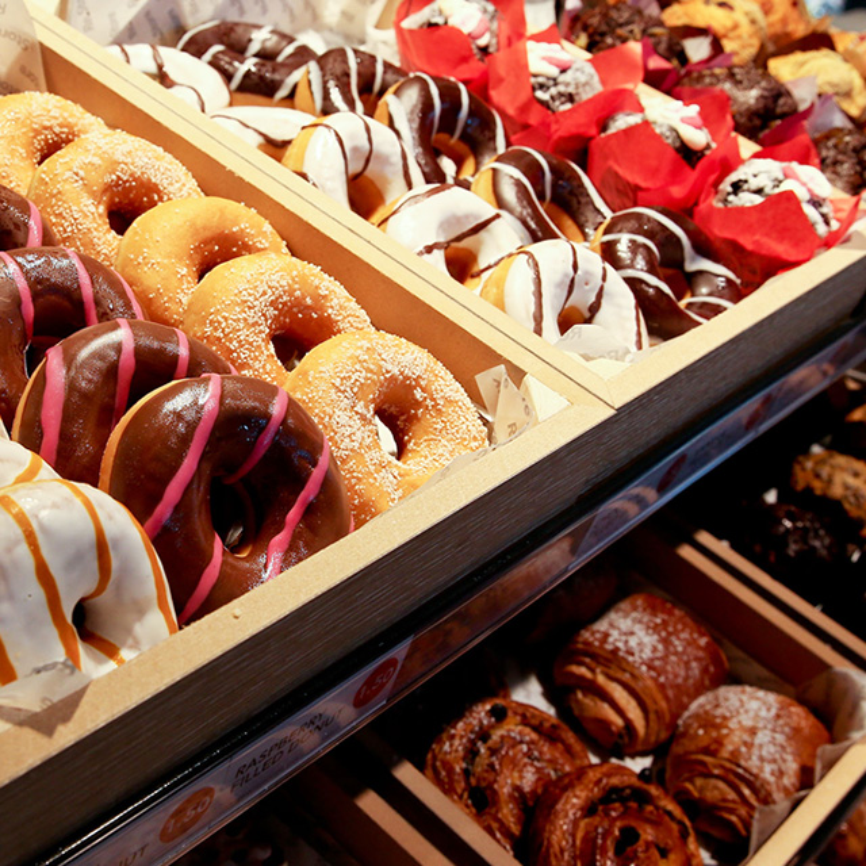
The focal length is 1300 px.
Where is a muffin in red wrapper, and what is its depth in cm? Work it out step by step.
Location: (774, 213)
Edges: (716, 241), (830, 186)
Size in the image = sqrt((830 - 716)^2 + (241 - 186)^2) = 127 px
True size: about 7.7 cm
Depth = focal length * true size / size in the image = 1300 * 7.7 / 127 = 78.8 cm
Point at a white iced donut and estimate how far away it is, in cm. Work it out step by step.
Location: (564, 292)
Edges: (491, 271), (643, 317)
Size in the image = sqrt((643 - 491)^2 + (317 - 271)^2) = 159 px
True size: about 8.2 cm
Depth = focal length * true size / size in the image = 1300 * 8.2 / 159 = 67.0 cm
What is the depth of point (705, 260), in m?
0.784
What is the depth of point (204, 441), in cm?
50.7
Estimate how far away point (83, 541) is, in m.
0.460
